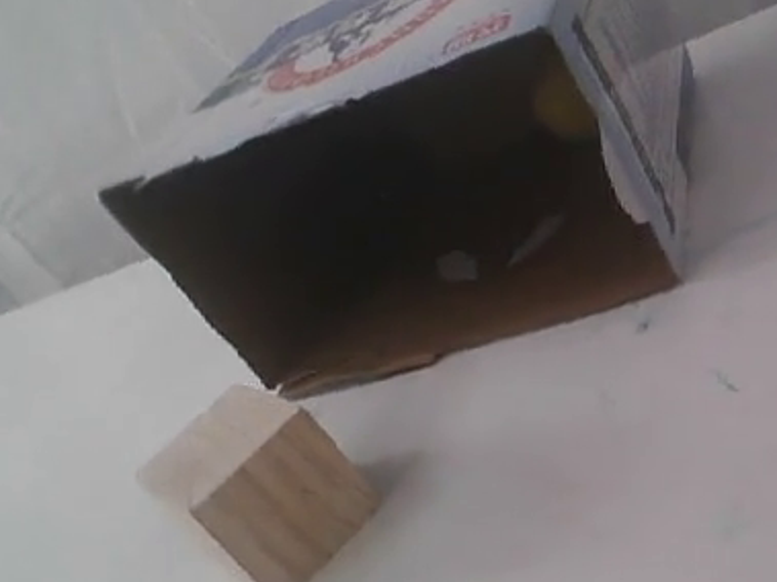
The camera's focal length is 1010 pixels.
### gripper aperture needed for the cube?
[A] 8.1 centimeters
[B] 17.6 centimeters
[C] 11.9 centimeters
[A] 8.1 centimeters

### I want to know how far the cube is from the camera.
[A] 11.6 centimeters
[B] 39.4 centimeters
[C] 21.4 centimeters
[B] 39.4 centimeters

### From the camera, how far is the box at (431, 173)?
[A] 67.3 centimeters
[B] 19.9 centimeters
[C] 36.6 centimeters
[D] 10.8 centimeters
[A] 67.3 centimeters

